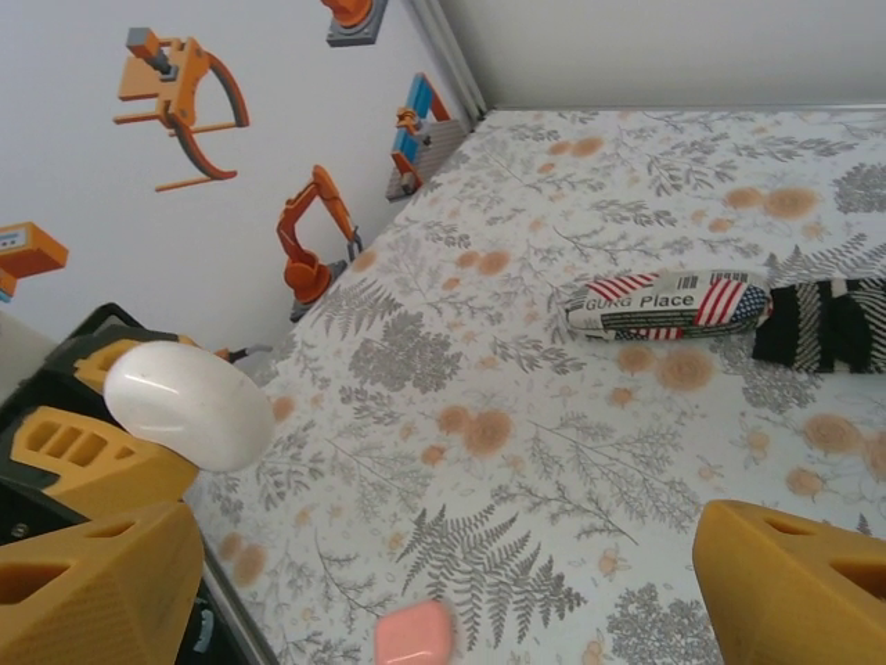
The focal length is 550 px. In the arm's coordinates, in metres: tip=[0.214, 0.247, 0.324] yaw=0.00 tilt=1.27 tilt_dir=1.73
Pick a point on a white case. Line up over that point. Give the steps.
White case: pixel (187, 402)
Spot straight below the gripper: below the picture
Error right in the picture ≈ -0.076 m
Error up in the picture ≈ 0.050 m
Picture right, in the arm's axes = (cos(yaw), sin(yaw)) = (cos(0.00), sin(0.00)) = (1.000, 0.000)
Picture up, in the arm's axes = (-sin(yaw), cos(yaw)) = (0.000, 1.000)
Move = error right × picture right + error up × picture up = -0.076 × (1.000, 0.000) + 0.050 × (0.000, 1.000) = (-0.076, 0.050) m
Goal = tip + move = (0.214, 0.247) + (-0.076, 0.050) = (0.138, 0.297) m
Length of the move = √((-0.076)² + 0.050²) = 0.091 m
Lined up already (within 0.02 m)? 0.091 ≥ 0.02, so no
